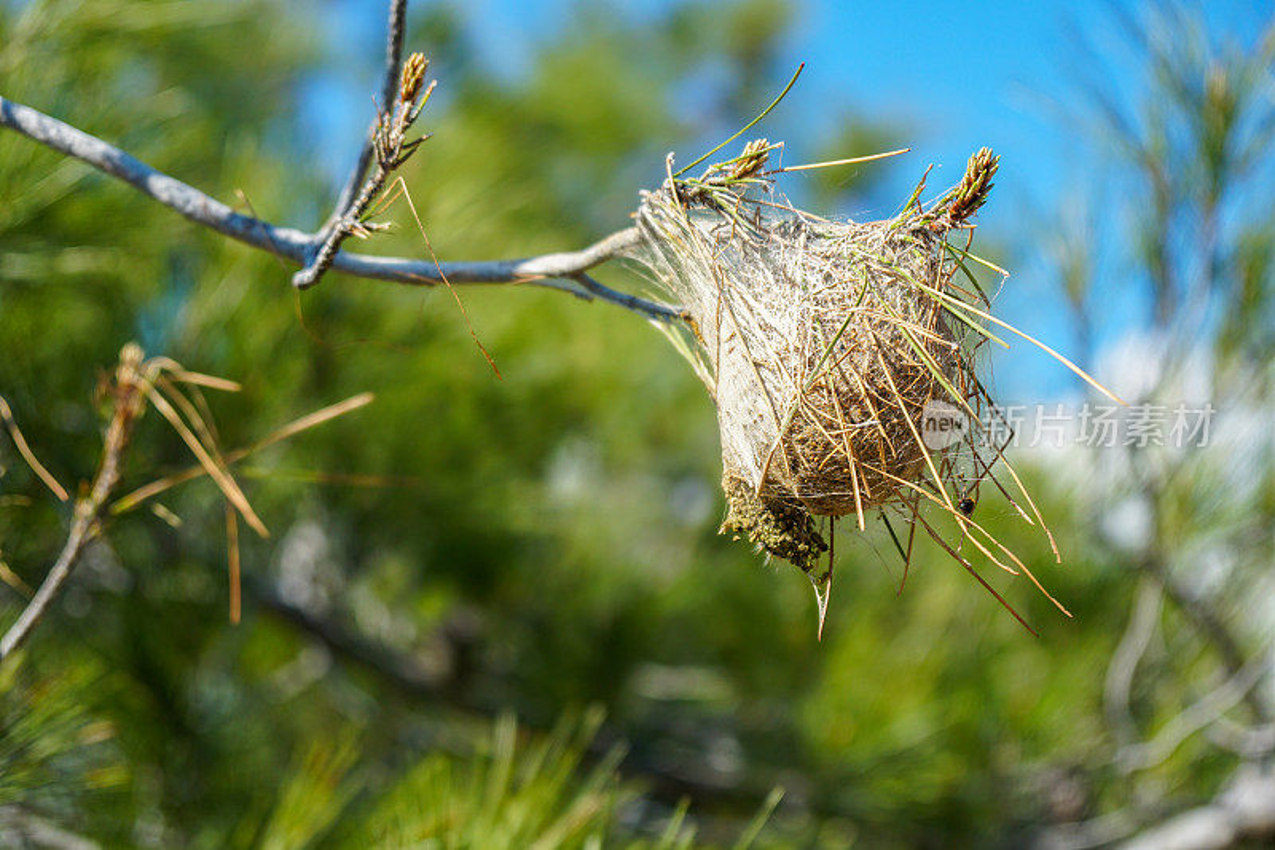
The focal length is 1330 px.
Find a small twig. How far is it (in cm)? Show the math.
Pixel: (630, 300)
Edge pixels: (572, 276), (687, 318)
Span in the image = sqrt((687 - 572)^2 + (318 - 276)^2) = 122 px
True span ≈ 3.0 cm
Distance = focal length * true span / span in the image = 1330 * 3.0 / 122 = 32.7 cm
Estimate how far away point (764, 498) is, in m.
0.336
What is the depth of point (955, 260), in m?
0.324
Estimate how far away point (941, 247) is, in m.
0.317
